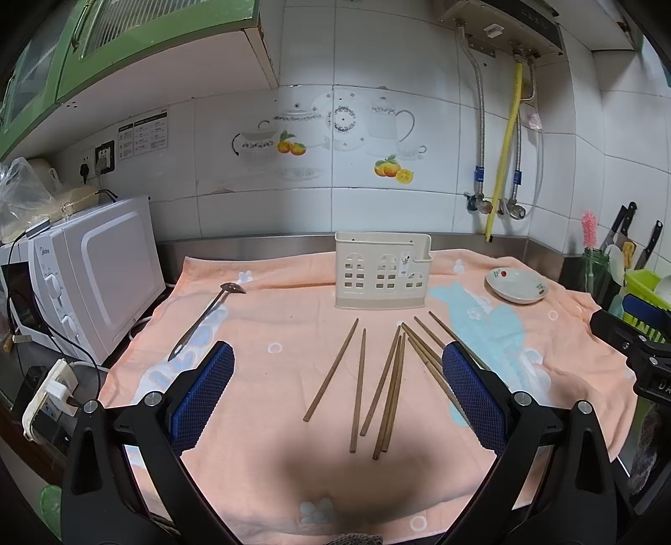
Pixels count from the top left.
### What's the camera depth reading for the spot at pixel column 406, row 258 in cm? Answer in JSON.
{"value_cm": 47.5}

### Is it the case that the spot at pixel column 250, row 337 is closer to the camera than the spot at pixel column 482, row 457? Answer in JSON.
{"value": false}

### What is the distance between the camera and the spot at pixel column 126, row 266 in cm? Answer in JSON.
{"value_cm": 38.4}

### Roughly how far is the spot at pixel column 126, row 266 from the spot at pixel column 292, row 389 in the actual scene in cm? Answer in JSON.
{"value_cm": 39.8}

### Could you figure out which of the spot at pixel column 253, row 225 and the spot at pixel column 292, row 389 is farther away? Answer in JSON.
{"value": "spot at pixel column 253, row 225"}

